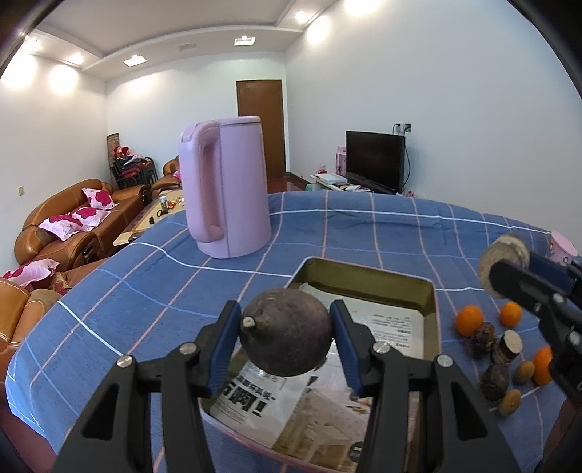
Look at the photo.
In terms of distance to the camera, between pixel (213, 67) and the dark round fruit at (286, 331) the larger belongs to pixel (213, 67).
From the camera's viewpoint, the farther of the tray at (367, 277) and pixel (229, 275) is pixel (229, 275).
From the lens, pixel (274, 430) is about 13 cm away.
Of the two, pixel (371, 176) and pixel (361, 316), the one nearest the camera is pixel (361, 316).
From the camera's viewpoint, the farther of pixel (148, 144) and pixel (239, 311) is pixel (148, 144).
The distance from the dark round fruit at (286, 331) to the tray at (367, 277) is 17 cm.
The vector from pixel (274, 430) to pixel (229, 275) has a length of 22 cm.
